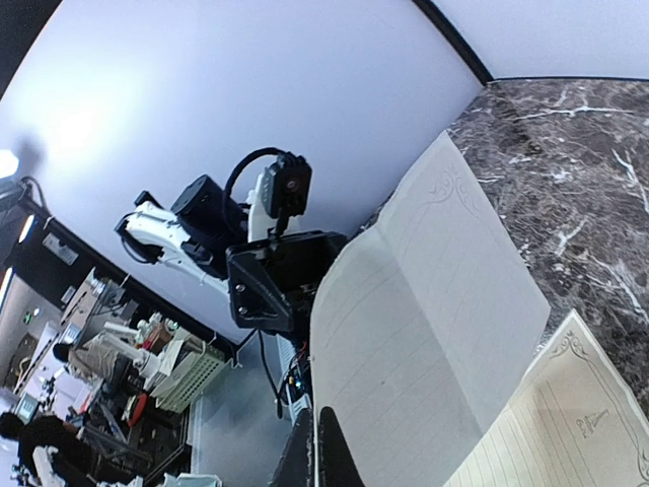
Tell me if point (590, 80) is beyond 30 cm from the camera. Yes or no?
Answer:
Yes.
the depth at point (101, 453)?
Answer:
254.6 cm.
How far do you reckon point (590, 80) is from point (232, 409)?
Answer:
102.0 cm.
What's the as-the-crow-flies distance from point (67, 374) to point (101, 453)?
Answer:
99.1 cm.
Point (244, 106) vs point (535, 99): is the first one farther from the camera? Yes or no?
Answer:
Yes.
the depth at point (398, 395)?
Answer:
11.8 cm.
Of the two, point (67, 374) and point (232, 409), which is closest to the camera?
Answer:
Point (232, 409).
How far are point (398, 395) and point (535, 99) from each other?
Answer:
69.5 cm.
